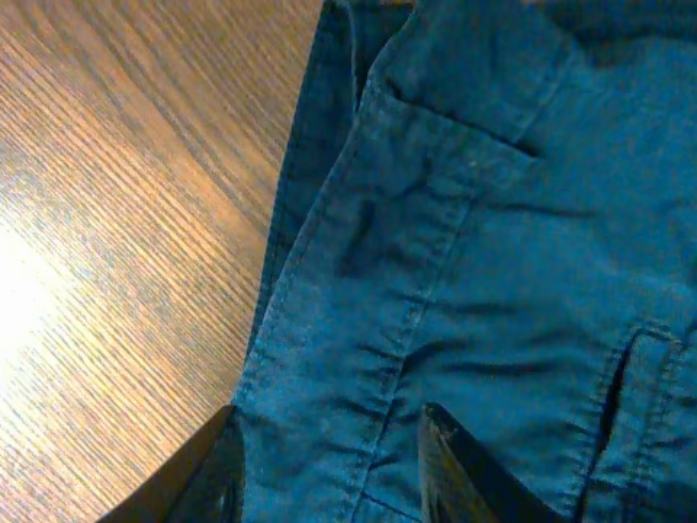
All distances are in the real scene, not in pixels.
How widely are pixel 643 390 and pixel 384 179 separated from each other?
119 millimetres

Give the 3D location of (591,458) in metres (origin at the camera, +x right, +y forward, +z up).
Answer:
(0.086, 0.167, -0.069)

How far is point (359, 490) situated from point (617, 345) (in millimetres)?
105

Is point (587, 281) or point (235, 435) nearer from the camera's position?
point (235, 435)

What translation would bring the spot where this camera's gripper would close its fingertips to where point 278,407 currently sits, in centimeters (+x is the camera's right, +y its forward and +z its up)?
(-2.1, 6.7, -1.6)

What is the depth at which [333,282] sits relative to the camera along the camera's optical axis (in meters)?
0.164

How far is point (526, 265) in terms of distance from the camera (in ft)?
0.544

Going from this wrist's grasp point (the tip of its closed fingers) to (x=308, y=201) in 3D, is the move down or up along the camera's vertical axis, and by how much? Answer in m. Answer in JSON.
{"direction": "up", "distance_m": 0.055}

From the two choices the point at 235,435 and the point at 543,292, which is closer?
the point at 235,435

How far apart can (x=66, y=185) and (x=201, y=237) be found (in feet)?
0.168

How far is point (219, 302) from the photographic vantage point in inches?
6.48

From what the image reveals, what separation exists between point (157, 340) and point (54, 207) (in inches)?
2.34

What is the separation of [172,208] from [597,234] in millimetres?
150

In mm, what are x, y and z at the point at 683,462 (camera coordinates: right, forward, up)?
(118, 168, -71)

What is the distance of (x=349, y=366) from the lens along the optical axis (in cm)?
16.4

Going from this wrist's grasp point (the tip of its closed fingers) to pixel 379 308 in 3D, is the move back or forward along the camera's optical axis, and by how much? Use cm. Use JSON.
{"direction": "forward", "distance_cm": 6.9}

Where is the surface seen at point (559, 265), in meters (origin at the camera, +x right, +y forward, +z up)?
(0.074, 0.167, -0.001)

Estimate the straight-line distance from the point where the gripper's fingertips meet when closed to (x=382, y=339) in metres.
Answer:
0.071

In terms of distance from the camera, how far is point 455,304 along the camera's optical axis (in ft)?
0.542

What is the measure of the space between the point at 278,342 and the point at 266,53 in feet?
0.332

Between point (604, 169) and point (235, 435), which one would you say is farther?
point (604, 169)

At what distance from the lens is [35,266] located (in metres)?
0.162

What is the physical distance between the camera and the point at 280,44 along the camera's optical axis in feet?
0.540

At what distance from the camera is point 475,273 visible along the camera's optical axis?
16.5 cm

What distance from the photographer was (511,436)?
0.548 feet
